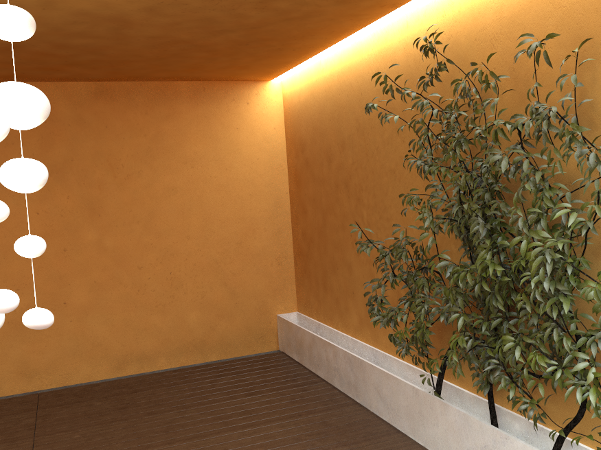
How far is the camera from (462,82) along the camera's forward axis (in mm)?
3508

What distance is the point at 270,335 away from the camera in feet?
22.3

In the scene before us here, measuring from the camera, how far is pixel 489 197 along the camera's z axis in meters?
3.12

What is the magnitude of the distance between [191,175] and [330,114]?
66.4 inches

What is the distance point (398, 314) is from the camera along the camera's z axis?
3864 mm

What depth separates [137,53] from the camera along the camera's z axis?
495 centimetres

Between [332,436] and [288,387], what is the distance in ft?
3.81

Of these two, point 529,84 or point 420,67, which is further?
point 420,67

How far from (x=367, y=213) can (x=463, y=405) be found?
5.75 ft

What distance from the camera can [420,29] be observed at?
13.8 feet

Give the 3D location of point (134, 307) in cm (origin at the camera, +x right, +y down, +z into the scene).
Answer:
(-170, 85, 625)

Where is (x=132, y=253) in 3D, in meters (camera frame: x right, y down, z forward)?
(-1.72, 0.29, 6.22)

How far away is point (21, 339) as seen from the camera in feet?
19.2

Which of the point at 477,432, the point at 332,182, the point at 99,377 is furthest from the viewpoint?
the point at 99,377

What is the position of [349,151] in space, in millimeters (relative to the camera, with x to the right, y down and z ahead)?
(428, -643, 5355)

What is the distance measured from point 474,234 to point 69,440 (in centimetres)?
338

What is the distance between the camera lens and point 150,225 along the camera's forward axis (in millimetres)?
6276

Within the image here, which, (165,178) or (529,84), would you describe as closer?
(529,84)

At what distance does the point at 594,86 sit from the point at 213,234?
14.3 feet

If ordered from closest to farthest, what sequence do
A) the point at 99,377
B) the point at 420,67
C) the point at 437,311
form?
the point at 437,311 < the point at 420,67 < the point at 99,377

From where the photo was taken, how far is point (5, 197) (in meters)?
5.76

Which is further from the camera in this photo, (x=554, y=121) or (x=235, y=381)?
(x=235, y=381)

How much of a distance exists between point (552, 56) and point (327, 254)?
3.26 meters
